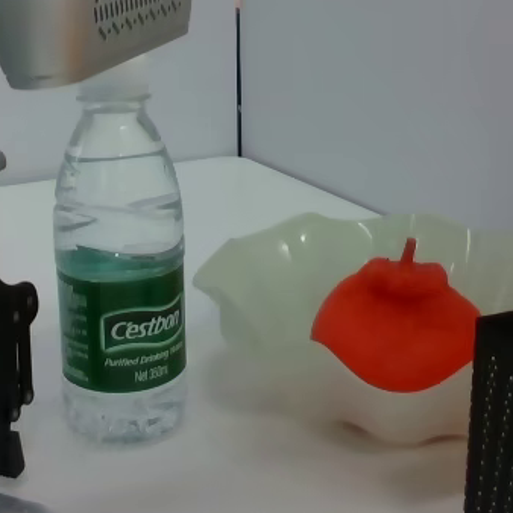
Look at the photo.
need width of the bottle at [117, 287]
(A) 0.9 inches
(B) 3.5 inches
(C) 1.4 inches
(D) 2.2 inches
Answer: (D)
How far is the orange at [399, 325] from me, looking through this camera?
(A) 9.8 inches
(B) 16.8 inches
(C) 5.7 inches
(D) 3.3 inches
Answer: (B)
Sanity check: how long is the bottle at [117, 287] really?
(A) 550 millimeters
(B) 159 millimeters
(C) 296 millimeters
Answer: (B)
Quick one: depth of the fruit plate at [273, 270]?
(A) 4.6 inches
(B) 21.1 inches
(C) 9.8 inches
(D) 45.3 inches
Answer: (B)
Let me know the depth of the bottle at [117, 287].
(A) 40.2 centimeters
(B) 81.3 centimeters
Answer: (A)
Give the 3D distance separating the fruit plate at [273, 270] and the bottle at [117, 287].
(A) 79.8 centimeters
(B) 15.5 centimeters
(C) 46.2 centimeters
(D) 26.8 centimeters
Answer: (B)
